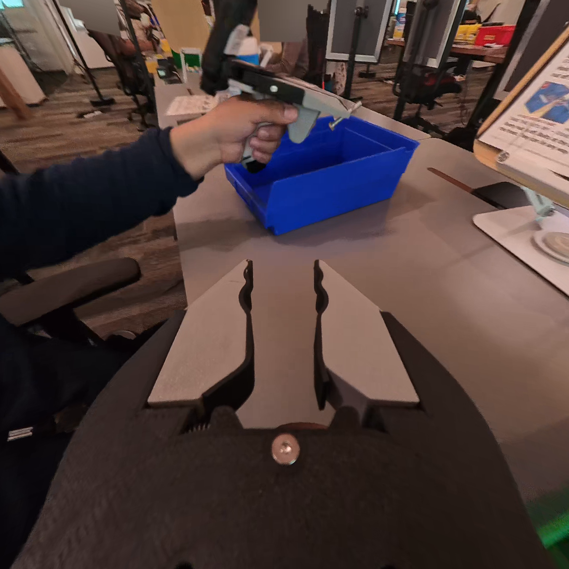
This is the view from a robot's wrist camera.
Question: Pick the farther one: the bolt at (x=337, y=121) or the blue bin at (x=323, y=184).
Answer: It would be the blue bin.

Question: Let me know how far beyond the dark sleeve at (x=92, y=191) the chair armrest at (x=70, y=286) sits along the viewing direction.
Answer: It's 129 mm deeper.

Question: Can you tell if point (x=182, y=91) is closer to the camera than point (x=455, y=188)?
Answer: no

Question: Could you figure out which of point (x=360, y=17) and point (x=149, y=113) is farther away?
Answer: My answer is point (x=149, y=113).

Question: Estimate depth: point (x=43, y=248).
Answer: 314 mm, roughly.

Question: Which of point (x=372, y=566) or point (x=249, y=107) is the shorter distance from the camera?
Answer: Point (x=372, y=566), it seems.

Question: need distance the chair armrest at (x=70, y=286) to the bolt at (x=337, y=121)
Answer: Estimated: 522 mm.

